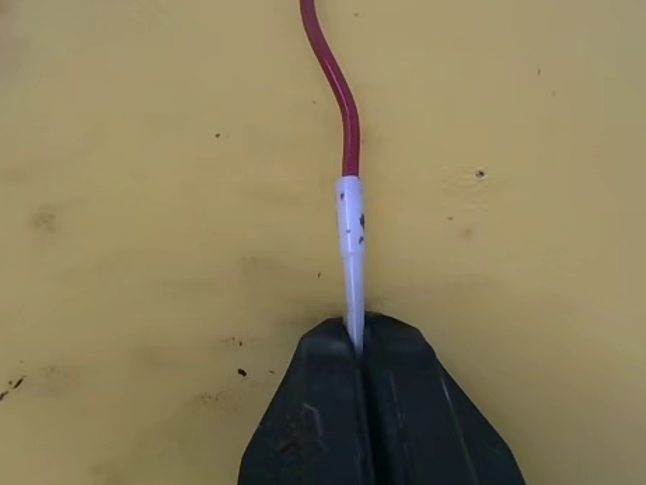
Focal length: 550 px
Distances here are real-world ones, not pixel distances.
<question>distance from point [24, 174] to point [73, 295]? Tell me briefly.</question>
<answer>Roughly 2.7 cm in a straight line.</answer>
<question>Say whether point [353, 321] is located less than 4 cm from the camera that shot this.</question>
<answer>No.</answer>
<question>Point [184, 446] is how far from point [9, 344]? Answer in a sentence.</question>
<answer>My estimate is 3.6 cm.</answer>
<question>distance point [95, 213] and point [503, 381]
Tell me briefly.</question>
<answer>~8.1 cm</answer>
